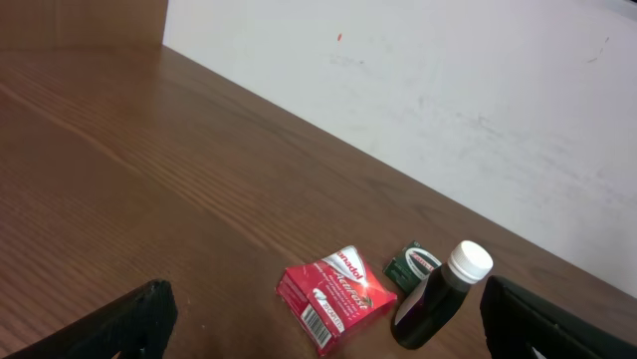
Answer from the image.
On which side should I place a label so it stays clear of the white cap near (470,262), left or right? Answer: left
If the camera swivels sideways, in which direction, left or right, is the white cap near (470,262) lost before it is ever centred? Answer: left
In the camera's view, shifting the gripper which way, left or right, would narrow the sideways gap to the green packet near (412,264)? Answer: right
